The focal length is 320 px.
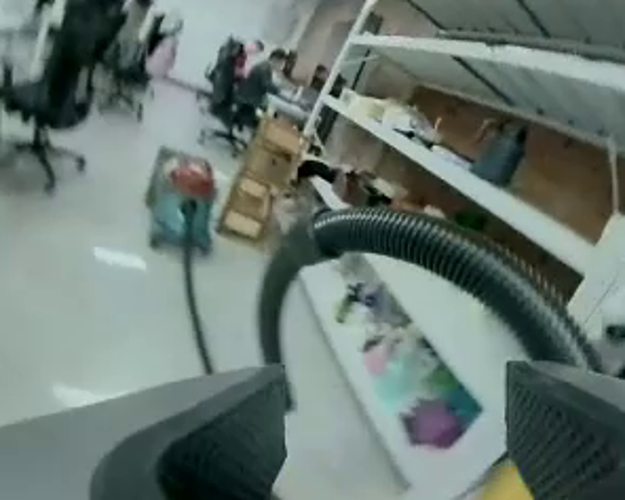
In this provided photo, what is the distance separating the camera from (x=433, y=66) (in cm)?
141.7

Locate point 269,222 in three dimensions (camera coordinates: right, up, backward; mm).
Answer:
(-296, 183, -2217)

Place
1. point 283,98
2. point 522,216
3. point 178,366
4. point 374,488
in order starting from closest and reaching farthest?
1. point 522,216
2. point 374,488
3. point 178,366
4. point 283,98

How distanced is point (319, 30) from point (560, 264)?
533.0 centimetres

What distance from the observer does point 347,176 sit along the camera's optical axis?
1.583 m

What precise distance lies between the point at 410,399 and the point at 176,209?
145.8 centimetres

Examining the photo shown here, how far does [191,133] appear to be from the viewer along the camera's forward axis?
3.618m

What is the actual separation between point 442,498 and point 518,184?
1.361m

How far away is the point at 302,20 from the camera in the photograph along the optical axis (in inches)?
218.69

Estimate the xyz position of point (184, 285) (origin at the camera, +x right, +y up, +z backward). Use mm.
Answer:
(-632, -180, -1616)

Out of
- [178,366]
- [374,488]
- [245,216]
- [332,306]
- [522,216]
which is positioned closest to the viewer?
[522,216]

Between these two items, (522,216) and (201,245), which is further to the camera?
(201,245)

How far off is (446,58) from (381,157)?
4.185ft

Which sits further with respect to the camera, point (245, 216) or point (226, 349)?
point (245, 216)

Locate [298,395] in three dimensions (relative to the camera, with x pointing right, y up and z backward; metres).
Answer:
(-0.073, -0.594, -1.296)

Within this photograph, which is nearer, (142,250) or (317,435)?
(317,435)

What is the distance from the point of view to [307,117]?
3176 millimetres

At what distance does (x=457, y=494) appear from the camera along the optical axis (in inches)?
29.36

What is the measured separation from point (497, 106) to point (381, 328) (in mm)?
1336

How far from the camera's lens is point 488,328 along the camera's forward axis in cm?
95.5

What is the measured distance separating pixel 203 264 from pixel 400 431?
1303mm

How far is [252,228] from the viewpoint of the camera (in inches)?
84.42

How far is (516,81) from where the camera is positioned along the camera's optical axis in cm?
93.8
